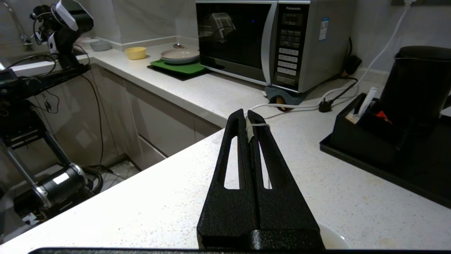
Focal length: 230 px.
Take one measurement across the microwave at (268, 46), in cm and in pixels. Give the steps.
Actual span ≈ 56.5 cm
Opposite edges: (199, 46), (347, 46)
Span in pixels = 347 − 199 = 148 px
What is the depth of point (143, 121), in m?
1.196
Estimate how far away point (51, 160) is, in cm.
133.6
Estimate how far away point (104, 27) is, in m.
1.453
